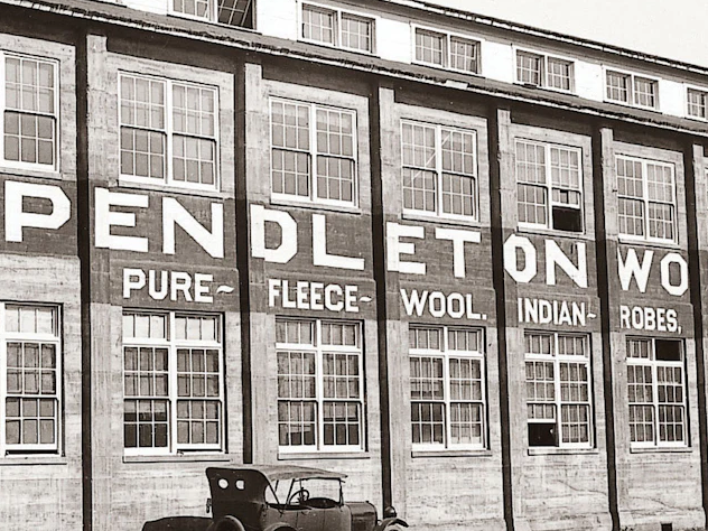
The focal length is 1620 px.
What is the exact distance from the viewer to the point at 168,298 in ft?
84.8

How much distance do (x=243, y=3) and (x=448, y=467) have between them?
9592 millimetres

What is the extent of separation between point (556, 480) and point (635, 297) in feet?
15.9

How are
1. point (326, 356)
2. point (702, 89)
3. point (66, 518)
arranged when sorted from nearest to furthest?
point (66, 518), point (326, 356), point (702, 89)

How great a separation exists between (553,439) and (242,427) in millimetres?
8361

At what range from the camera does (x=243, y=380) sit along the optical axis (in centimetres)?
2693

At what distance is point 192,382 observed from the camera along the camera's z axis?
2625 centimetres

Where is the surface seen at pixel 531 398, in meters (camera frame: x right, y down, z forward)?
(3.48, 2.60, 32.49)

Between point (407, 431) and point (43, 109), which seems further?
point (407, 431)

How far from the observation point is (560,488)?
107ft

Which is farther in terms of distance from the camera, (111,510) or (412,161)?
(412,161)

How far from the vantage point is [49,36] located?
80.6 feet

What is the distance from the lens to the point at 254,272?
1072 inches

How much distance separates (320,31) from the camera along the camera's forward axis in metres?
32.6

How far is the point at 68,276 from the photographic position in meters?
24.5

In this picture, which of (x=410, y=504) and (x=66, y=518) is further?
(x=410, y=504)

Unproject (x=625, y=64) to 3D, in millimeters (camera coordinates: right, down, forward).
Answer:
(6616, -4917, 39809)

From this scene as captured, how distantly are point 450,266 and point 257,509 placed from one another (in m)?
8.16

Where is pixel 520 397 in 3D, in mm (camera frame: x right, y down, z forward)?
(3214, 2541, 32024)

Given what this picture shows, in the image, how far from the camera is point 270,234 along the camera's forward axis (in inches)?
1092

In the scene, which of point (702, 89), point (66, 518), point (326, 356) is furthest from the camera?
point (702, 89)

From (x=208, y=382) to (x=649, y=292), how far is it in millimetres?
12625

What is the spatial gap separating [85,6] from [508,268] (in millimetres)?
11060
